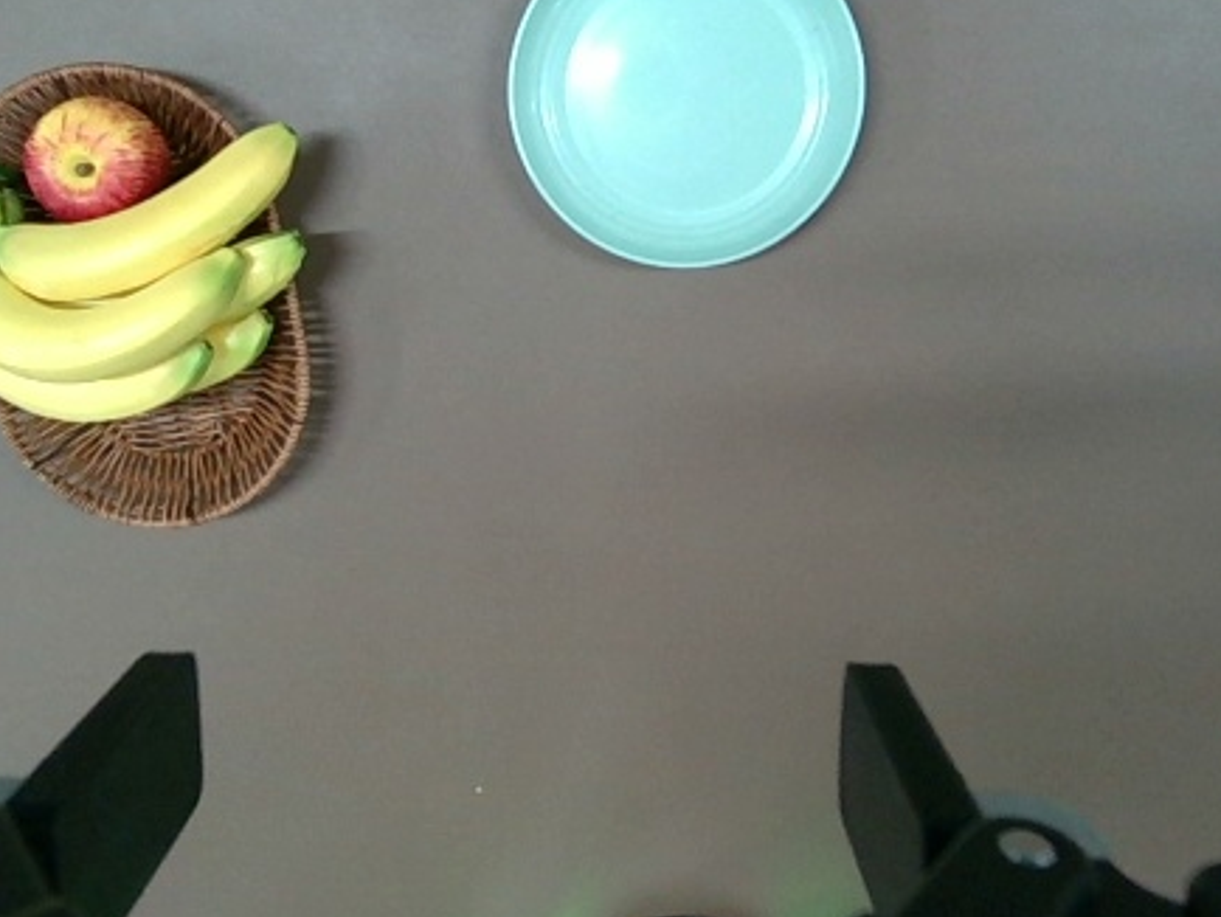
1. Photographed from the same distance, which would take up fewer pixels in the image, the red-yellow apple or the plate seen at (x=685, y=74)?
the red-yellow apple
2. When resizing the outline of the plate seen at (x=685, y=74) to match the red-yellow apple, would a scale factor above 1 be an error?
yes
